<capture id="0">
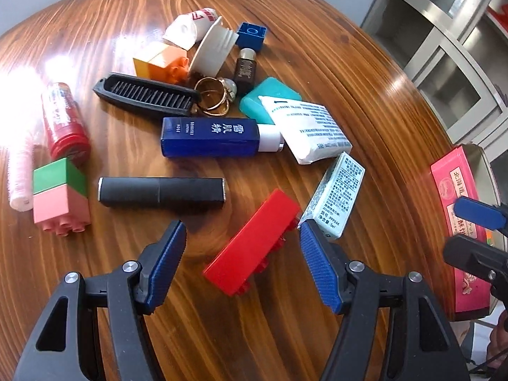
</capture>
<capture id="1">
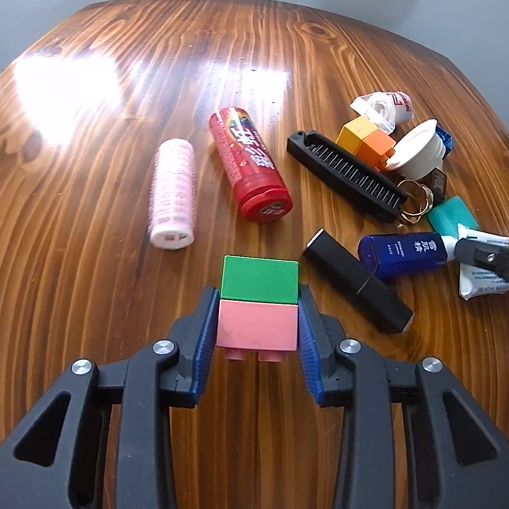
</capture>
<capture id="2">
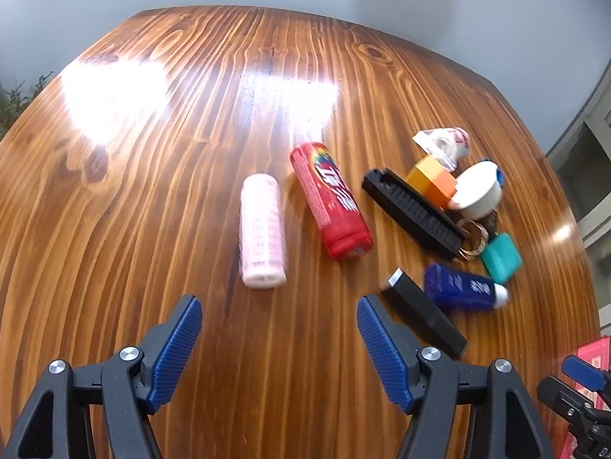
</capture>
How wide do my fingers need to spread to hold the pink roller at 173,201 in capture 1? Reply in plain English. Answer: About 2.9 centimetres, judging by the image.
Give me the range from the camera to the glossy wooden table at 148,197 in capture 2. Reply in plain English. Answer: Its depth is about 19.6 centimetres.
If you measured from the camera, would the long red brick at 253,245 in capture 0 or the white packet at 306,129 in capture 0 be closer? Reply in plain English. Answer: The long red brick is nearer.
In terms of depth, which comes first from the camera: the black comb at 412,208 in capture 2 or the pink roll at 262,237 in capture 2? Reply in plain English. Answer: The pink roll sits closer.
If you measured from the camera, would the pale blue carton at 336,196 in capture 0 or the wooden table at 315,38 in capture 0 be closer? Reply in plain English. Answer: Should be the pale blue carton.
